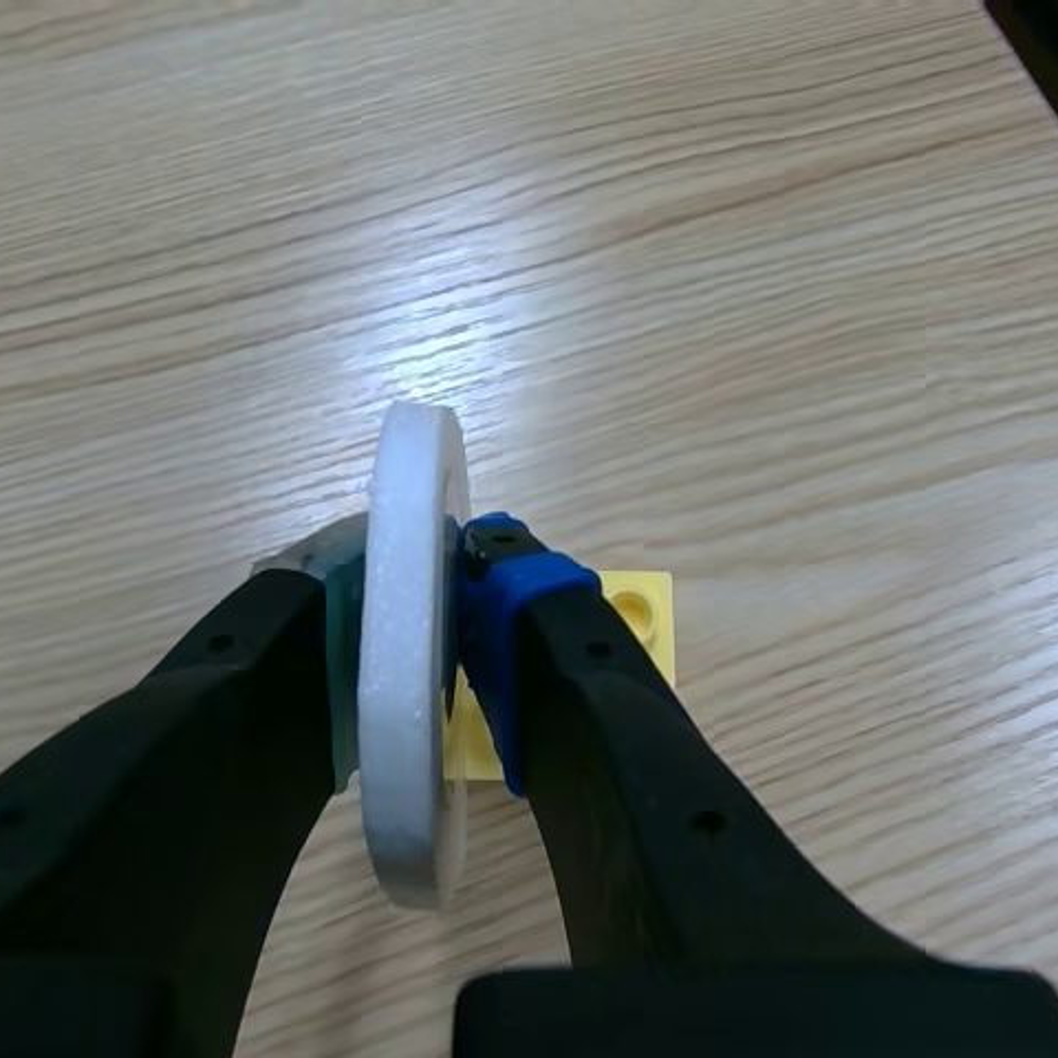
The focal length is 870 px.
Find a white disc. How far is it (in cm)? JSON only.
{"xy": [411, 810], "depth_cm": 8.5}
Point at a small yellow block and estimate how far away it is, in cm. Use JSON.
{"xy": [642, 594], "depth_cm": 13.9}
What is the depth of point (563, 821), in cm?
8.9
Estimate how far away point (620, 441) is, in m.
0.18
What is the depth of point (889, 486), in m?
0.18
